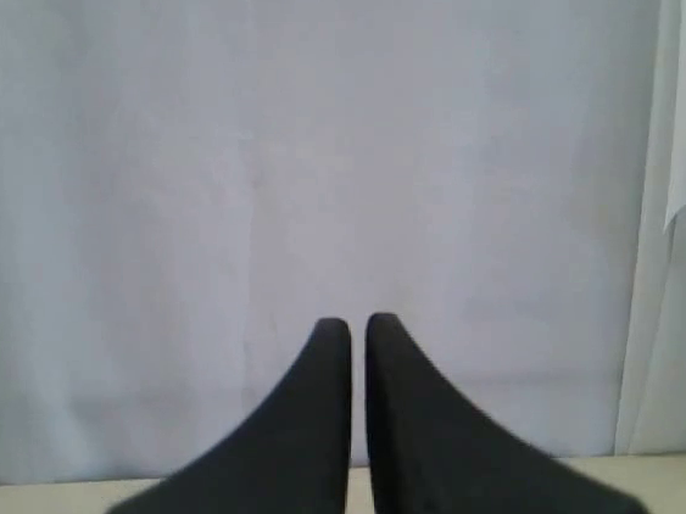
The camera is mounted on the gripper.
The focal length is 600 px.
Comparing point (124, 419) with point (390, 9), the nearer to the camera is point (390, 9).
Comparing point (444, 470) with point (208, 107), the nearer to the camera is point (444, 470).
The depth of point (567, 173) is 70 centimetres.
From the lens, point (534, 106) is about 68 centimetres away.
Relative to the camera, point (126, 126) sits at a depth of 68 centimetres.
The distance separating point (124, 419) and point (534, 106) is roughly 63 centimetres.
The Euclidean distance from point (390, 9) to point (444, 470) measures 66 centimetres.
